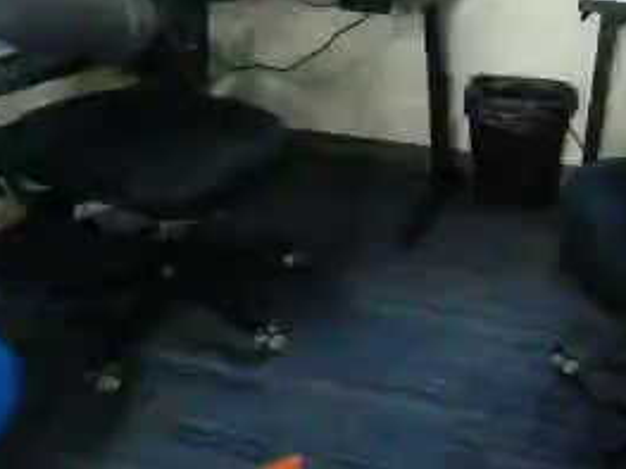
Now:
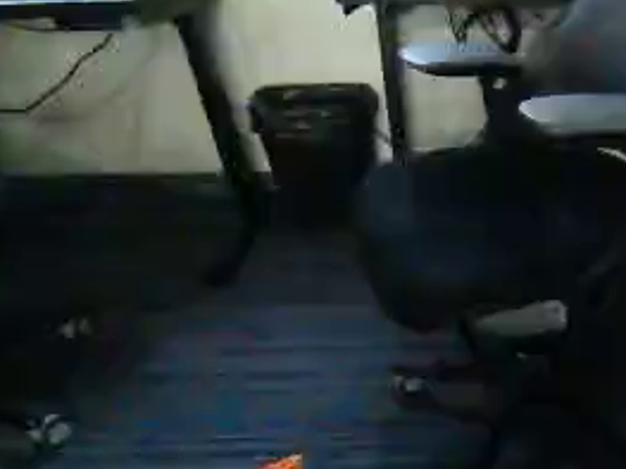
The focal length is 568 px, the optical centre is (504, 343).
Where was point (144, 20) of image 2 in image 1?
[403, 7]
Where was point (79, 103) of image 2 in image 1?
[324, 69]
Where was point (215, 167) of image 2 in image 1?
[423, 141]
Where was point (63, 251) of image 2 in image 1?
[287, 193]
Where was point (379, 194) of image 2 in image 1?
[593, 187]
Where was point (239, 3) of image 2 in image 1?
out of view
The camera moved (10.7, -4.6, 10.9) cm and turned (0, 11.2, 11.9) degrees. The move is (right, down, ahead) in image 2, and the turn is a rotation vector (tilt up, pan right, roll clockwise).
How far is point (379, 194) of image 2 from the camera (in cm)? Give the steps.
Match in image 1: (593, 187)
Lens distortion: small
With the camera's turn undone = (593, 187) rotated by (0, -11.2, -11.9) degrees = (448, 184)
Parallax in x = 448 − 379 = 69 px
Pixels from centre = 448 − 504 = -56 px
Depth = (focal length × move right − pixels from centre × move ahead) / parallax = (568 × 10.7 − (-56) × 10.9) / 69 = (6077.6 − (-610.4)) / 69 = 6688 / 69 = 96.9 cm
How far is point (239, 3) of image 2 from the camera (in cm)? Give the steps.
Match in image 1: out of view, so can't triangulate
Depth by eye ≈ 169.6 cm
